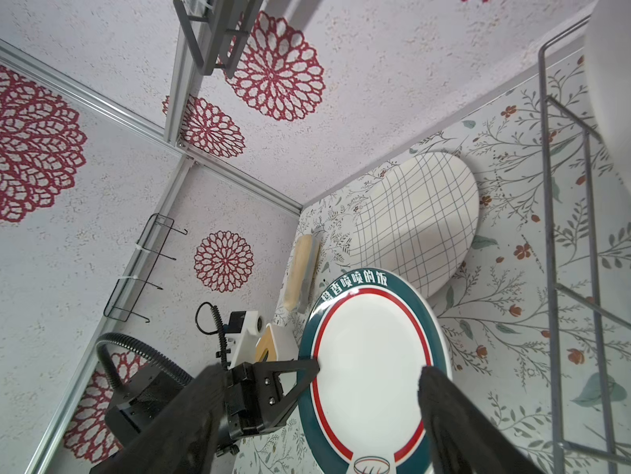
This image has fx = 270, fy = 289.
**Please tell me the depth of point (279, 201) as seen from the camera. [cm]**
Roughly 89.9 cm.

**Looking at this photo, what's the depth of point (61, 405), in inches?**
Roughly 22.0 in.

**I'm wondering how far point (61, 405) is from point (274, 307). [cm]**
Roughly 49.9 cm.

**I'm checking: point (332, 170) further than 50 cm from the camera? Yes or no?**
Yes.

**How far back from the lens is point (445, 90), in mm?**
Roughly 451 mm.

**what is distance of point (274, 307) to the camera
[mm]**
Roughly 851 mm.

